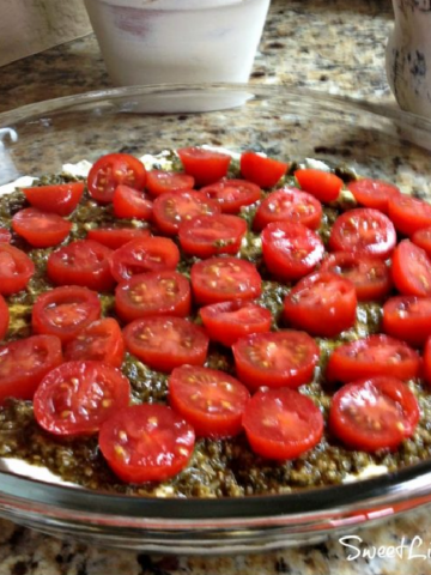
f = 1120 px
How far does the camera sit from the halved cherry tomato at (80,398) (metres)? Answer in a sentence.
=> From where the picture was taken, the halved cherry tomato at (80,398) is about 0.295 metres away.
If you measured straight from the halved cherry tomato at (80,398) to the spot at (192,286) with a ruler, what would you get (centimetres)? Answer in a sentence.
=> The halved cherry tomato at (80,398) and the spot at (192,286) sit about 6.5 centimetres from each other.
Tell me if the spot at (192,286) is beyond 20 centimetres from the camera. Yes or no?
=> yes
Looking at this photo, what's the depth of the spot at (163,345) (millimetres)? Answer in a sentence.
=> From where the picture was taken, the spot at (163,345) is about 319 millimetres away.
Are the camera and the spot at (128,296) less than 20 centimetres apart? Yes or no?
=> no
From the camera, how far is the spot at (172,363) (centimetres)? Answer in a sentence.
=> Seen from the camera, the spot at (172,363) lies at a depth of 31.4 centimetres.
